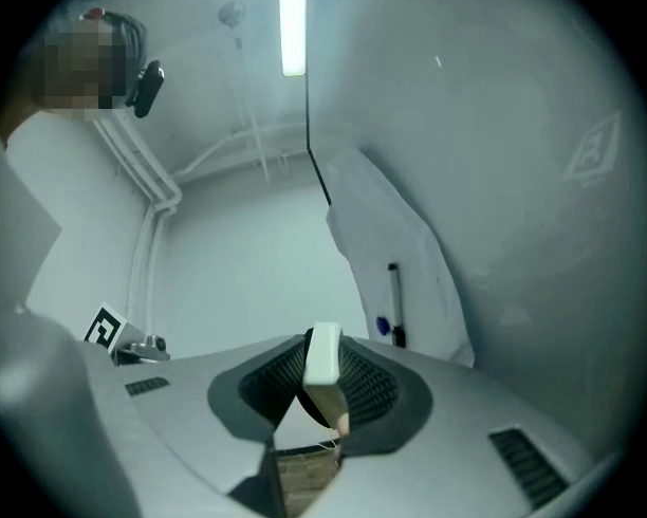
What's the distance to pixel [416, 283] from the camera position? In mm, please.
The camera is 134 millimeters from pixel [416, 283].

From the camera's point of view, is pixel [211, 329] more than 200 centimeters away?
No.

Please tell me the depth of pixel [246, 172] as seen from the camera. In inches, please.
Roughly 80.3 inches.

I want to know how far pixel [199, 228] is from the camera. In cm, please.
Estimated at 162.3 centimeters.

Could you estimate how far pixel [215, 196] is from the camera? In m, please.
Around 1.835 meters.

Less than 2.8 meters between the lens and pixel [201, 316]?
Yes.

